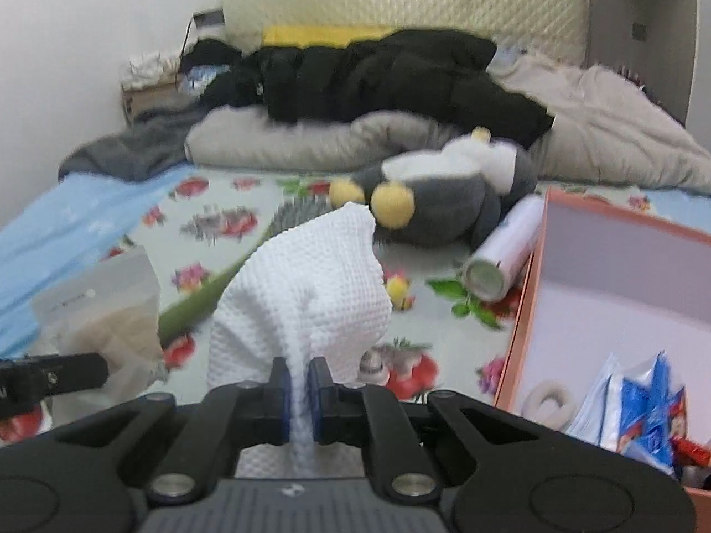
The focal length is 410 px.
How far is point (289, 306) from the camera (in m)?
0.16
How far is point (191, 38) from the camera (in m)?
1.88
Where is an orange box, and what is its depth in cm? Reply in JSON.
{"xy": [627, 284], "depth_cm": 37.2}
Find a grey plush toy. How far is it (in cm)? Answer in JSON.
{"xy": [427, 199], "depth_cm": 44.4}
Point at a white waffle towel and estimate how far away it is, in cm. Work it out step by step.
Location: (308, 294)
Edge pixels: (211, 334), (373, 345)
Size in the image = √((373 - 211)² + (345 - 334)²) = 162 px
Physical size ≈ 7.1 cm
Depth = focal length · physical size / size in the image = 410 · 7.1 / 162 = 18.0 cm
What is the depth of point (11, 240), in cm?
69.9
